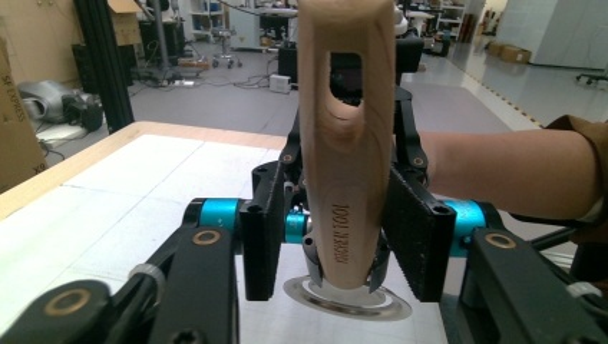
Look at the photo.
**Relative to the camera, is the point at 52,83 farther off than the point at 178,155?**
Yep

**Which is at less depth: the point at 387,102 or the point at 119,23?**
Pretty sure it's the point at 387,102.

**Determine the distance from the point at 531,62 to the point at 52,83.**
Close to 5.42 m.

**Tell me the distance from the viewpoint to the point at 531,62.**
About 4.29 m.

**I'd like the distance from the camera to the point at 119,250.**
Its depth is about 0.34 m.

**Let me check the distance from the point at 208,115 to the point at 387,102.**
I'd say 2.58 m.

